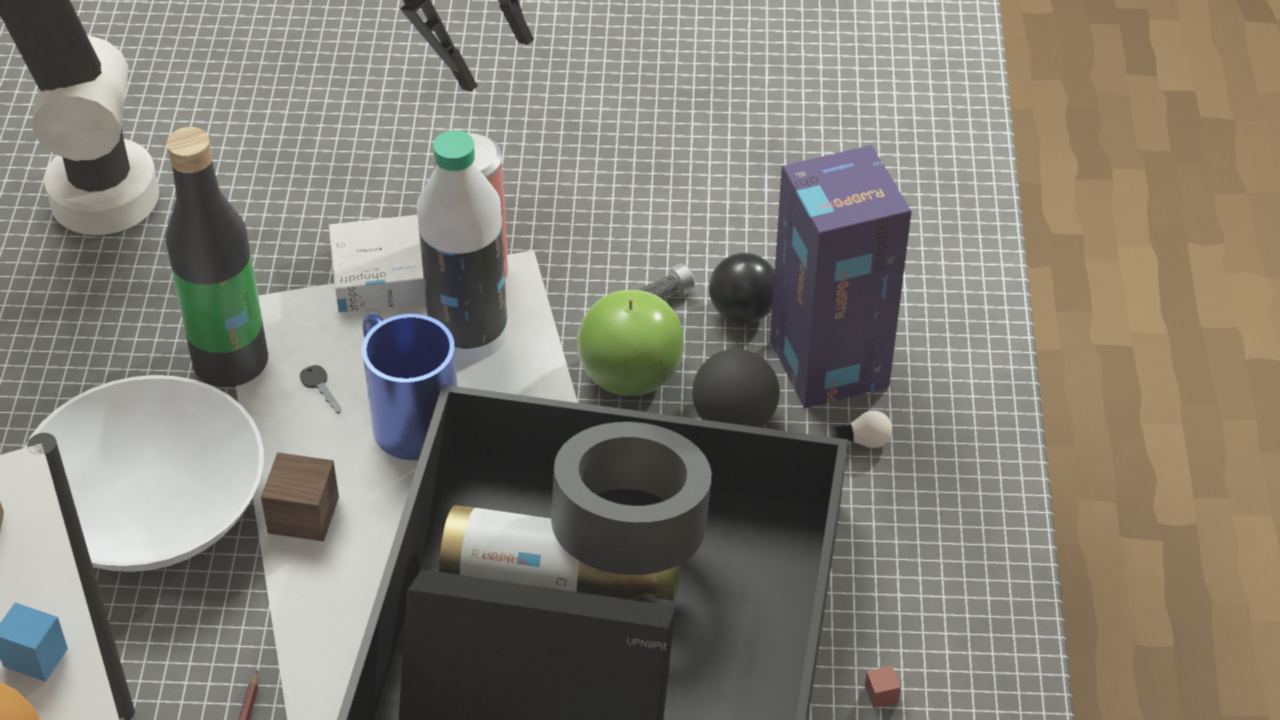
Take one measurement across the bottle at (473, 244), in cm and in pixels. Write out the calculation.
True span ≈ 6.2 cm
Edge pixels: (420, 248), (502, 243)
Span in the image = √((502 - 420)² + (248 - 243)²) = 82 px
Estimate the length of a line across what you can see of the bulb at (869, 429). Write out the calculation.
True span ≈ 4.4 cm
Edge pixels: (832, 429), (891, 429)
Span in the image = 891 - 832 = 59 px
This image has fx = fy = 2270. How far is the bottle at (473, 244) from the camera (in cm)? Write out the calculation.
Depth = focal length · true span / span in the image = 2270 · 6.2 / 82 = 171.6 cm
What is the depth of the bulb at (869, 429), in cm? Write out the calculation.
Depth = focal length · true span / span in the image = 2270 · 4.4 / 59 = 169.3 cm
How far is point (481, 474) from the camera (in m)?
1.708
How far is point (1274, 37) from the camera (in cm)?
337.2
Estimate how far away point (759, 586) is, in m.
1.639
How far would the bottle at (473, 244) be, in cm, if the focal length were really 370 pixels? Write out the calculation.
Depth = focal length · true span / span in the image = 370 · 6.2 / 82 = 28.0 cm
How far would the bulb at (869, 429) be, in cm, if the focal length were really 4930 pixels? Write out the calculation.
Depth = focal length · true span / span in the image = 4930 · 4.4 / 59 = 367.7 cm
